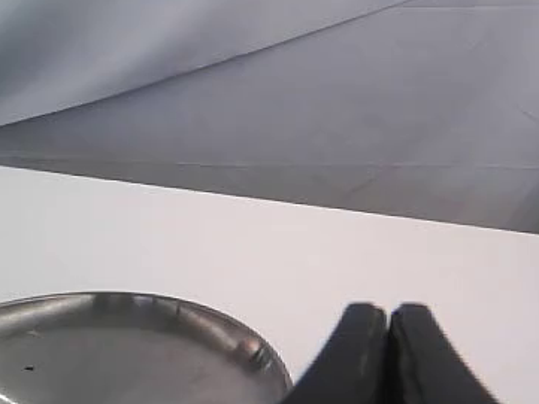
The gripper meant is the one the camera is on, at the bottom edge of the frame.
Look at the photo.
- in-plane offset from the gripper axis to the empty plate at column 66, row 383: 18.7 centimetres to the left and 19.5 centimetres down
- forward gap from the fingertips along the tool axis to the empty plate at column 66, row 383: 28.2 centimetres
